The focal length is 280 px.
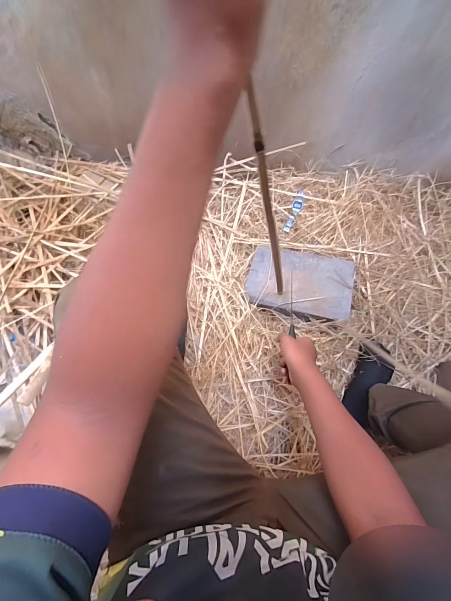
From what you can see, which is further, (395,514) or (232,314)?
(232,314)

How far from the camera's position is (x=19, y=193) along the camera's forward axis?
1.000 meters

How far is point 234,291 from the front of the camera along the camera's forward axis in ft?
2.630

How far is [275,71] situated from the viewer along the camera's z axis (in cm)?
77.2

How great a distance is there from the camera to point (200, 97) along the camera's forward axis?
0.493 ft

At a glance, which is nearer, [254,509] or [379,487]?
[379,487]

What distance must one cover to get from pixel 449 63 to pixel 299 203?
0.436m

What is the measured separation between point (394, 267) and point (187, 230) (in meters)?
0.817

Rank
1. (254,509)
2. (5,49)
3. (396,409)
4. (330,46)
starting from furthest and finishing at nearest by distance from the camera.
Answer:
(5,49) → (330,46) → (396,409) → (254,509)

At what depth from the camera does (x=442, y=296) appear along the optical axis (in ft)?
2.532

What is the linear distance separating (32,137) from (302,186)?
3.426ft

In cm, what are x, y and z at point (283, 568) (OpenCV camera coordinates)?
(5.1, 23.3, 24.5)

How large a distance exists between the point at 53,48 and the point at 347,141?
2.940 feet

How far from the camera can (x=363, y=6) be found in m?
0.606

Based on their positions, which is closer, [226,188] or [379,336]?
[379,336]

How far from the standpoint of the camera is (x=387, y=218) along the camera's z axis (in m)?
0.863

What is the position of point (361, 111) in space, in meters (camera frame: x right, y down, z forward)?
(0.374, -0.520, 0.774)

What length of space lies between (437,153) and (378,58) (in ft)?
1.038

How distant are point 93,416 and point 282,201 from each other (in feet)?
2.844

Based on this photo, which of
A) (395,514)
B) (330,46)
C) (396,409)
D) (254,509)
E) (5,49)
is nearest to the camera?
(395,514)

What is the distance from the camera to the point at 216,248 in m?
0.887

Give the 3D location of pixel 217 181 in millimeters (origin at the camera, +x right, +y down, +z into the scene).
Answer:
(-27, -419, 992)

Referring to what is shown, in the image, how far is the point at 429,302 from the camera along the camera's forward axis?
0.772 metres
